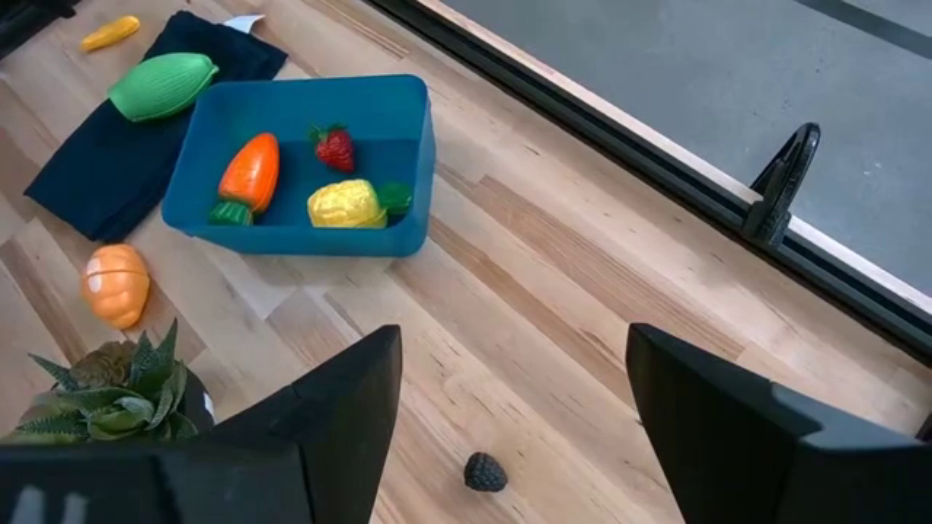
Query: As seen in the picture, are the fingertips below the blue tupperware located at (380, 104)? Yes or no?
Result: yes
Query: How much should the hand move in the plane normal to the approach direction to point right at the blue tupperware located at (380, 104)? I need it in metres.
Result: 0.085 to the left, 0.042 up
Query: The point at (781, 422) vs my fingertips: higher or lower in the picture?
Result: lower
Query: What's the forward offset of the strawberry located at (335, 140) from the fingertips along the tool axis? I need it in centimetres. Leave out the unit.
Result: 29.3
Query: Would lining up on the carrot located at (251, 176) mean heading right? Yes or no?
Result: no
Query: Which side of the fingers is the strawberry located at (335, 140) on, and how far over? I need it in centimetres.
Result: 12.3 to the left
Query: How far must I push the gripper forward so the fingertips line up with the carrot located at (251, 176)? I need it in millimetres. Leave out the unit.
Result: 277
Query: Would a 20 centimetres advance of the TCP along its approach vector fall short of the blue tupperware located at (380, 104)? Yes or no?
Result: yes
